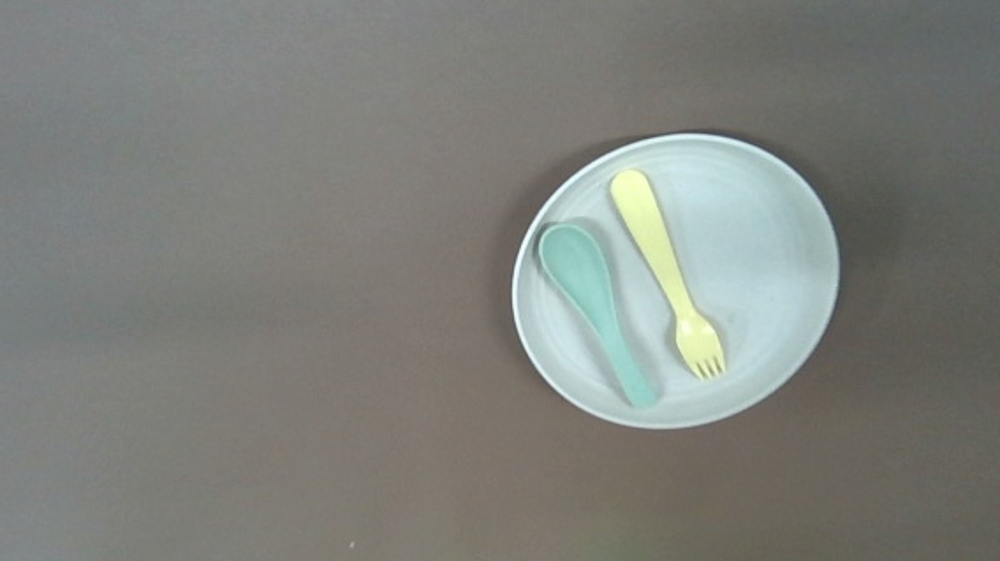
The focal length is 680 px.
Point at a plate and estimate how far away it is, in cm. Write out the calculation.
Pixel: (752, 236)
Endpoints: (519, 334), (831, 230)
Apparent size = √((831 − 519)² + (334 − 230)²) = 329 px
Real size ≈ 20.3 cm
Distance = focal length × real size ÷ apparent size = 680 × 20.3 ÷ 329 = 42.0 cm
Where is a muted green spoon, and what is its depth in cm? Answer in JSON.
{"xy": [573, 259], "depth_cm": 42.7}
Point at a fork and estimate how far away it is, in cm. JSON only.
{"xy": [698, 342], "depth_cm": 45.5}
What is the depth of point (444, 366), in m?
0.479
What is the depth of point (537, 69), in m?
0.376
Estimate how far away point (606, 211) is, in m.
0.417
